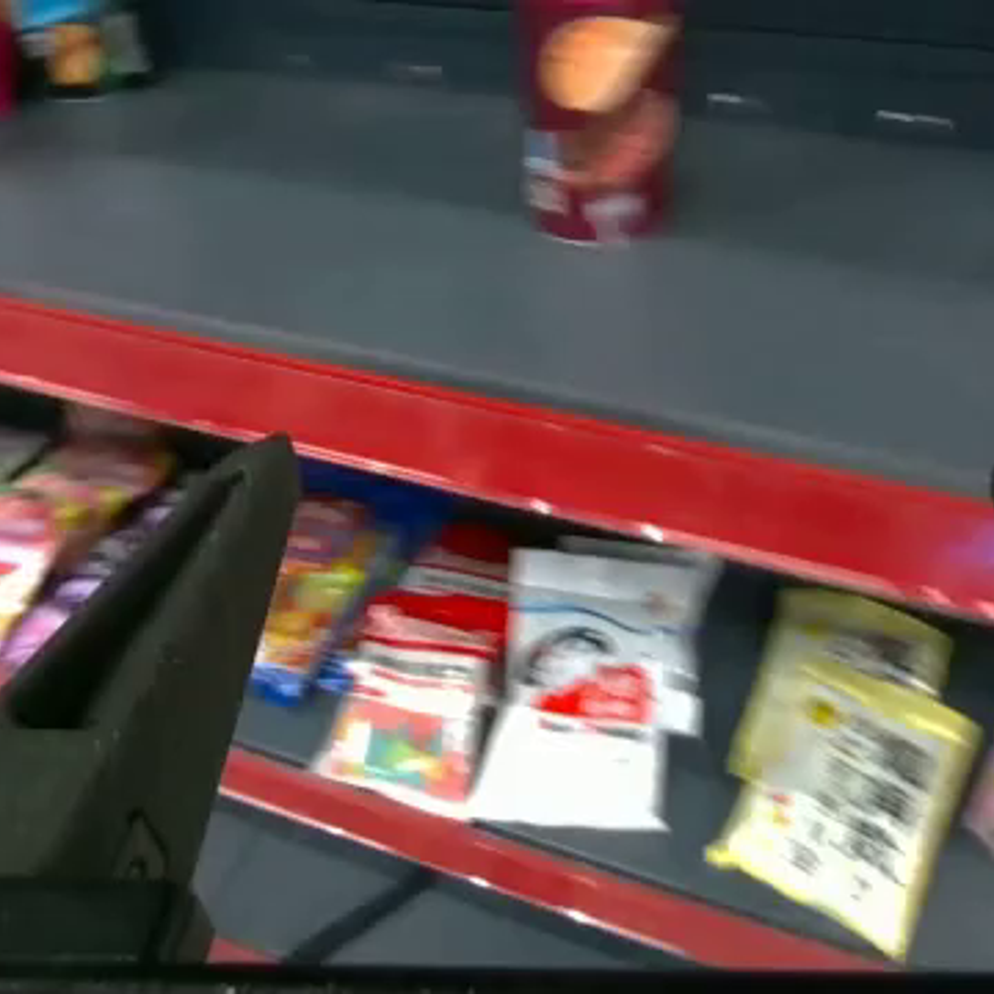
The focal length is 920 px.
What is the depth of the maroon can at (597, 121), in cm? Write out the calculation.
Real size: about 6.5 cm
Edges: (528, 121), (675, 121)
Size in the image = 675 - 528 = 147 px
Distance = focal length * real size / size in the image = 920 * 6.5 / 147 = 40.7 cm
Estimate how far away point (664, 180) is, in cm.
43.2
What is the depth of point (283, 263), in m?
0.42
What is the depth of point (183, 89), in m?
0.61
